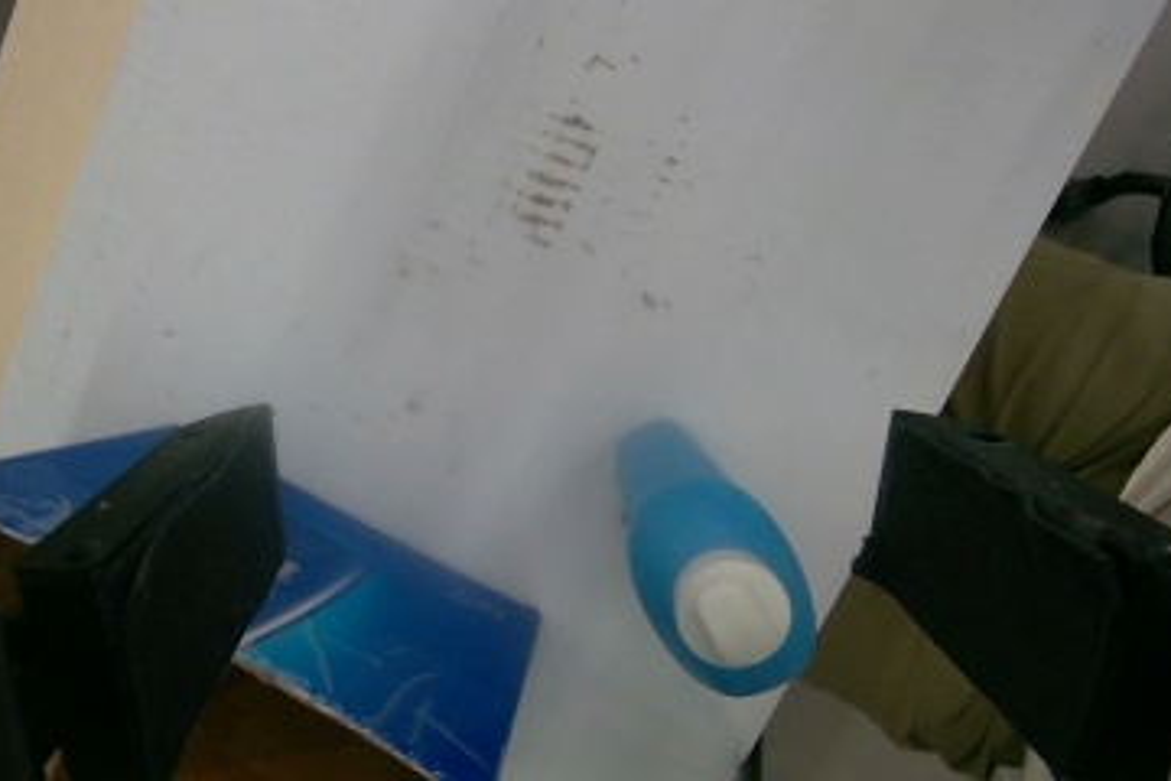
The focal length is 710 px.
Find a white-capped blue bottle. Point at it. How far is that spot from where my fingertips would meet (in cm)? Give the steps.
Where the fingertips would meet: pixel (569, 431), depth ≈ 11.2 cm
White-capped blue bottle: pixel (717, 574), depth ≈ 20.4 cm
Ahead = object depth − fingertip depth = 20.4 − 11.2 = 9.2 cm
Right of the fingertips ≈ 5.2 cm
Down from the fingertips ≈ 4.7 cm
Straight-line distance = √(ahead² + right² + down²) = √(9.2² + 5.2² + 4.7²) = 11.6 cm
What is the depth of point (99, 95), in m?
0.42
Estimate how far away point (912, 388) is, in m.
0.37
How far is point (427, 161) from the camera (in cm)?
39.4
